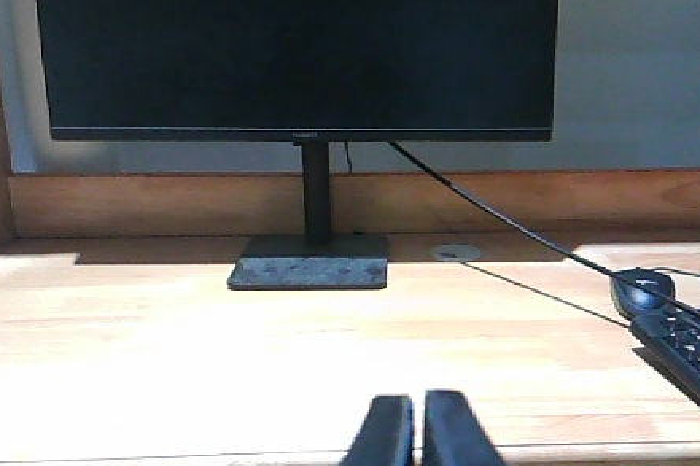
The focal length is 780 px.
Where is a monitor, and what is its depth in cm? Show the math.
Location: (309, 23)
Endpoints: (46, 92), (552, 92)
Size in pixels = 552 - 46 = 506 px
Real size ≈ 53.9 cm
Depth = focal length × real size / size in pixels = 780 × 53.9 / 506 = 83.1 cm
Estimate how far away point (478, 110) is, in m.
0.88
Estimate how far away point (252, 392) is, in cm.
64.1
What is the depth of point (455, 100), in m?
0.87
